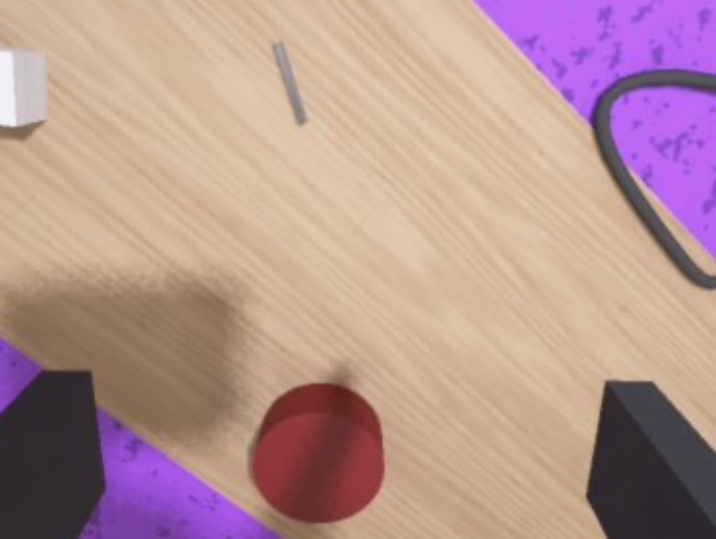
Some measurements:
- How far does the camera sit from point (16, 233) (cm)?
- Around 28.7 cm.
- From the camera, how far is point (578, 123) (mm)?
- That's 272 mm.
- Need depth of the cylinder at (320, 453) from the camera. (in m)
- It's 0.294 m away.
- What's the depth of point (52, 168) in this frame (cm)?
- 27.7 cm, roughly.
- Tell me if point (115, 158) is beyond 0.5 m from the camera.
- nope
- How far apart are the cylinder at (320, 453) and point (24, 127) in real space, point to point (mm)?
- ~193 mm
